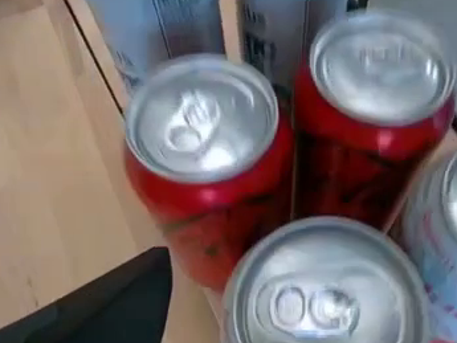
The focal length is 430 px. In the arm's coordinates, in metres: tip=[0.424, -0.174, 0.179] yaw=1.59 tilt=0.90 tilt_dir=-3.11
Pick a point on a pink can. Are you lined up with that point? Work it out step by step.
Pink can: at (326, 319)
Spot straight below the gripper: (312, 291)
Gap right in the picture ≈ 0.004 m
Gap up in the picture ≈ -0.007 m
Picture right, in the arm's axes = (cos(yaw), sin(yaw)) = (cos(1.59), sin(1.59)) = (-0.019, 1.000)
Picture up, in the arm's axes = (-sin(yaw), cos(yaw)) = (-1.000, -0.019)
Move = gap right × picture right + gap up × picture up = 0.004 × (-0.019, 1.000) + (-0.007) × (-1.000, -0.019) = (0.007, 0.004) m
New position = tip + move = (0.424, -0.174) + (0.007, 0.004) = (0.431, -0.170) m
Distance to move = √(0.007² + 0.004²) = 0.008 m
Lined up (within 0.02 m)? 0.008 < 0.02, so yes
